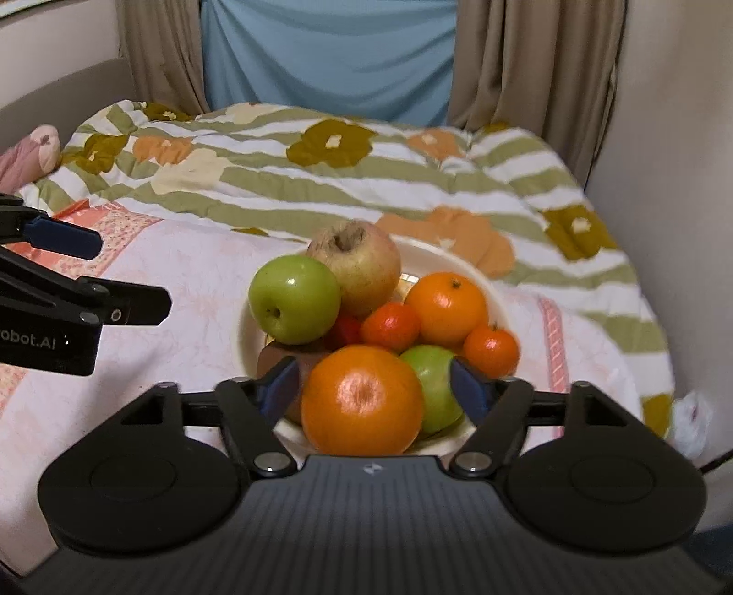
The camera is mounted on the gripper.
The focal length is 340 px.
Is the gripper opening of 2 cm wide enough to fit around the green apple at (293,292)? No
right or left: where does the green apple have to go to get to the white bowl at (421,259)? right
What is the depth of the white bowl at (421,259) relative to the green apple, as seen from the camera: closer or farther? farther
